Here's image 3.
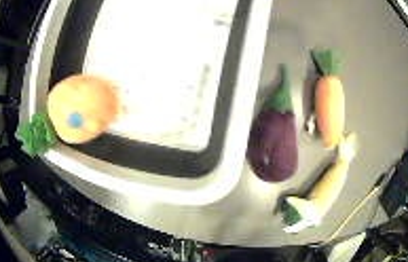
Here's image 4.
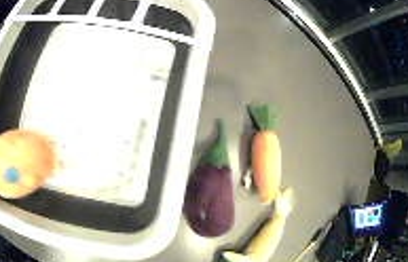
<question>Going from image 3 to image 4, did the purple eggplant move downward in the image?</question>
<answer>yes</answer>
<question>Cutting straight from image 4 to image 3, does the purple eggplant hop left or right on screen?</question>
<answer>right</answer>
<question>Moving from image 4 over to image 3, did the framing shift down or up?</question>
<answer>down</answer>
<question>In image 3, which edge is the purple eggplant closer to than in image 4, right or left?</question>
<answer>right</answer>
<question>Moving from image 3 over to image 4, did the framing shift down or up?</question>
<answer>up</answer>
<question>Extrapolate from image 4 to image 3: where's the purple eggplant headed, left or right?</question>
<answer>right</answer>
